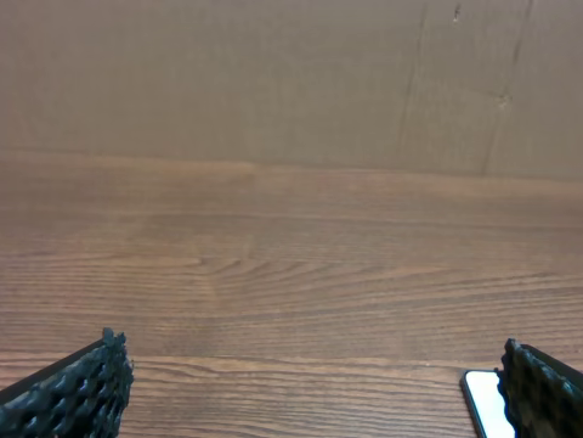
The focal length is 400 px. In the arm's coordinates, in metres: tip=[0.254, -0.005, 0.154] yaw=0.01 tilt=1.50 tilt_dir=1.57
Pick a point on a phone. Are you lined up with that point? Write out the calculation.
Phone: pixel (479, 378)
Spot straight below the gripper: below the image
Offset right in the image ≈ 0.132 m
Offset up in the image ≈ 0.124 m
Image right, in the arm's axes = (cos(yaw), sin(yaw)) = (cos(0.01), sin(0.01)) = (1.000, 0.010)
Image up, in the arm's axes = (-sin(yaw), cos(yaw)) = (-0.010, 1.000)
Move = offset right · image right + offset up · image up = 0.132 · (1.000, 0.010) + 0.124 · (-0.010, 1.000) = (0.131, 0.125) m
Goal = tip + move = (0.254, -0.005) + (0.131, 0.125) = (0.385, 0.120) m
Length of the move = √(0.131² + 0.125²) = 0.181 m
Lined up (within 0.02 m)? 0.181 ≥ 0.02, so no
